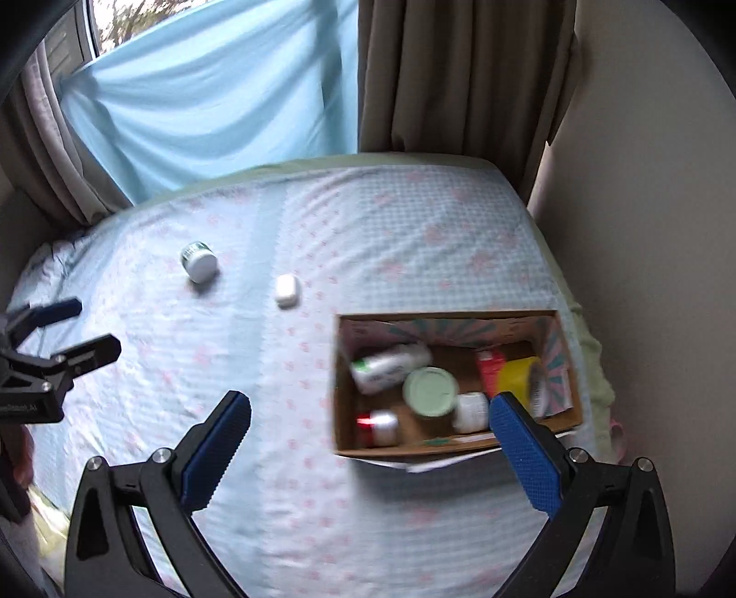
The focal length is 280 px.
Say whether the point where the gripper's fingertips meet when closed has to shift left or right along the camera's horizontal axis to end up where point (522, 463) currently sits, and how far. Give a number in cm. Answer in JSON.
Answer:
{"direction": "right", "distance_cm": 5.4}

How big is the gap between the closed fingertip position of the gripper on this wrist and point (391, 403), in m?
0.28

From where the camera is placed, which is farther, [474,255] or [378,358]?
[474,255]

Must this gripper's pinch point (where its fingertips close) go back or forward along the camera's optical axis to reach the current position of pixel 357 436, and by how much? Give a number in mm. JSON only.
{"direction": "forward", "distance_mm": 232}

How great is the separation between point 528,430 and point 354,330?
310 mm

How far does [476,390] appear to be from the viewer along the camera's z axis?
394 millimetres

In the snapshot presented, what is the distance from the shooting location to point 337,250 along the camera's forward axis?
0.53 m

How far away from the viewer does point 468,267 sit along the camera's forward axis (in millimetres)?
499

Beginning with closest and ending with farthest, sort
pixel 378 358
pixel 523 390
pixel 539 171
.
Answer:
1. pixel 523 390
2. pixel 378 358
3. pixel 539 171

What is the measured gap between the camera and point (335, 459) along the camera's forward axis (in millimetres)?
362

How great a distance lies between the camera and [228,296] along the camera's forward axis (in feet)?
1.64

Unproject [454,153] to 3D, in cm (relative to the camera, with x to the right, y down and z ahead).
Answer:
(26.8, -49.9, 74.6)

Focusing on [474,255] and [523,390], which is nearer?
[523,390]

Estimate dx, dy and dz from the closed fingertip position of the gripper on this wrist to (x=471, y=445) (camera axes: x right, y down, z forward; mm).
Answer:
(114, 110, 148)

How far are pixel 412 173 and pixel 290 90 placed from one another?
52.6 cm

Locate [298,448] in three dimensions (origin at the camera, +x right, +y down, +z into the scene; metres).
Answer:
(-0.102, 0.196, 0.370)

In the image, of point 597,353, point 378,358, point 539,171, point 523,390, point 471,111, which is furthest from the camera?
point 539,171

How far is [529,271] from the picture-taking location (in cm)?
48.5

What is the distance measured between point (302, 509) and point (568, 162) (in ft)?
3.20

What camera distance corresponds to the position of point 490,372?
366mm

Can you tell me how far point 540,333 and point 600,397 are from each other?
0.20 metres

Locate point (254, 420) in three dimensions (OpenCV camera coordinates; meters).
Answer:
(-0.176, 0.164, 0.391)

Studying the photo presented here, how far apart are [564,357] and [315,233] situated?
0.50 metres

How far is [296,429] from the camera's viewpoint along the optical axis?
0.39 meters

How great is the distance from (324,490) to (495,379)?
0.29 m

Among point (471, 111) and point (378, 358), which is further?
point (471, 111)

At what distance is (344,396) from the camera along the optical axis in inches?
13.61
